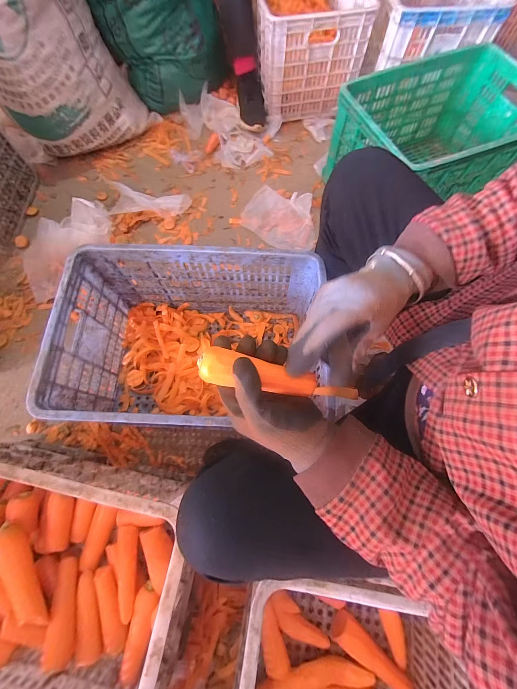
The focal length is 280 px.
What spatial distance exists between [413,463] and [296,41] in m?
1.20

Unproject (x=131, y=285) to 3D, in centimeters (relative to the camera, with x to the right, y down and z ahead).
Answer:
(-31.1, -14.6, 67.5)

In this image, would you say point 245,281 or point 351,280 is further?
point 245,281

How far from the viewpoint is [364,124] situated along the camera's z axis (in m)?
0.69

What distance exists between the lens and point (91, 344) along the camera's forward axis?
609mm

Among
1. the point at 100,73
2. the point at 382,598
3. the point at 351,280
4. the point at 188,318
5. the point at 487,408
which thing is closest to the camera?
the point at 487,408

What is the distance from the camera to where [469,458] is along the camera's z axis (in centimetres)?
22.9

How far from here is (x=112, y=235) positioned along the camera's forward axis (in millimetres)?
844

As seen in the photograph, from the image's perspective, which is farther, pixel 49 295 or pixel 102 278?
pixel 49 295

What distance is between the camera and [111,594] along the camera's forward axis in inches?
20.57

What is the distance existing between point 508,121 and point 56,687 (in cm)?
163.1

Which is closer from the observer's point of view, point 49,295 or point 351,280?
point 351,280

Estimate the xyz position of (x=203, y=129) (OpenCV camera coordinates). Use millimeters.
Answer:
(-206, -803, 1030)

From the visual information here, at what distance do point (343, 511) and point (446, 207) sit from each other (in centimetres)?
32.2

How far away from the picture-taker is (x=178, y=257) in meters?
0.57

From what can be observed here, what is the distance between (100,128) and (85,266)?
66.8cm

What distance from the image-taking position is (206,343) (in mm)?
728

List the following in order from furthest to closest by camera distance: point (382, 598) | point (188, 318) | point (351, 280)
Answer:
point (188, 318), point (382, 598), point (351, 280)

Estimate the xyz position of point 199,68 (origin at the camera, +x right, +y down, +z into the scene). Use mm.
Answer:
(-208, -966, 963)

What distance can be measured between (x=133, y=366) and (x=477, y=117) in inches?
49.57

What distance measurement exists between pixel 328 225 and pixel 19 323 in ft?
2.86

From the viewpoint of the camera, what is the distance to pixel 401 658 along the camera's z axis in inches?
20.58

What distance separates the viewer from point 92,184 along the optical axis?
0.95 m
